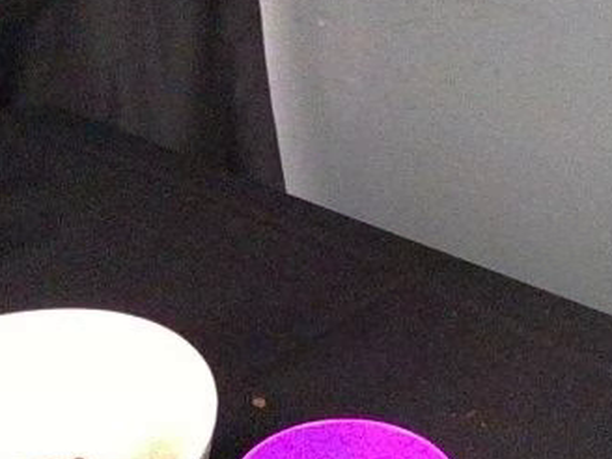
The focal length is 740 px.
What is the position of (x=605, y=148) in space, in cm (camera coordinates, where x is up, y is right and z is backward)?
(7.5, 27.7, -68.4)

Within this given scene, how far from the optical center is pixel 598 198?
0.706 m

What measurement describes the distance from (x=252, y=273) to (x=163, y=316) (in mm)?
68

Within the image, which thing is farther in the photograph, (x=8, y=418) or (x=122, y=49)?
(x=122, y=49)

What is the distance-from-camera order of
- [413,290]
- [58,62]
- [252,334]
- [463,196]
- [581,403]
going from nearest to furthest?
1. [581,403]
2. [252,334]
3. [413,290]
4. [463,196]
5. [58,62]

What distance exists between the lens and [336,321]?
1.355 feet

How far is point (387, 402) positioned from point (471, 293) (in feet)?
0.360

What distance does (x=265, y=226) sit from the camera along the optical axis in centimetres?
52.5

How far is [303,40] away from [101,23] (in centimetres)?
24.5

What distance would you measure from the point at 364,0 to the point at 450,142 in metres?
0.188

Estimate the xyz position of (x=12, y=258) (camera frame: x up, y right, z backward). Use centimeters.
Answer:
(-2.0, -20.1, -49.8)

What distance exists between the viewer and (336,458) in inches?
6.38

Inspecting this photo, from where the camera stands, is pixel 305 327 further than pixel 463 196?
No

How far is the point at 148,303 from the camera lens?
44.0 centimetres

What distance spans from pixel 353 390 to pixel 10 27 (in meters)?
0.664

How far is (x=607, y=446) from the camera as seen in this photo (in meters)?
0.318

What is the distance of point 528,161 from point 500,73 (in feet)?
0.303

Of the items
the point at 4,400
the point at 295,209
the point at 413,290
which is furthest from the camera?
the point at 295,209

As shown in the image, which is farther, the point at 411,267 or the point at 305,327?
the point at 411,267

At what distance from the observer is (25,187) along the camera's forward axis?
2.024 ft

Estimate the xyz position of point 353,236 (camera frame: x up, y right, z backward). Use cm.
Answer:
(-0.5, 3.3, -50.7)

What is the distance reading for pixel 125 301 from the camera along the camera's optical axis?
443mm

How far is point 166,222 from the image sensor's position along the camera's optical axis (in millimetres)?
540
